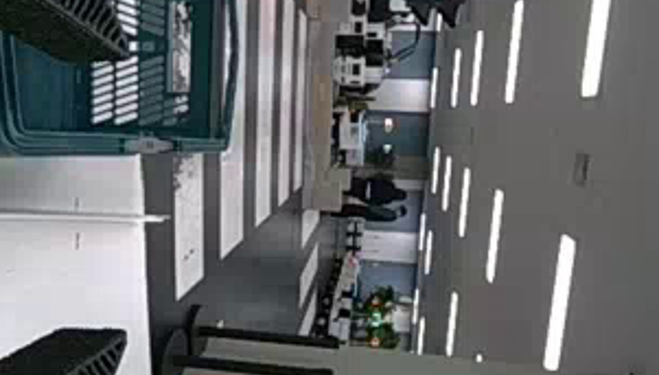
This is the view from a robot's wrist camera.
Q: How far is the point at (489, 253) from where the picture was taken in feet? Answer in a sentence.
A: The range from the camera to the point at (489, 253) is 22ft.
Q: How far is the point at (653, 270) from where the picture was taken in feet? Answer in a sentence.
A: The range from the camera to the point at (653, 270) is 9ft.
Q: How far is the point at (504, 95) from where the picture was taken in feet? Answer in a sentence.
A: The range from the camera to the point at (504, 95) is 21ft.
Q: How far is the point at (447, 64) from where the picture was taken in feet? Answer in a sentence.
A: The range from the camera to the point at (447, 64) is 37ft.
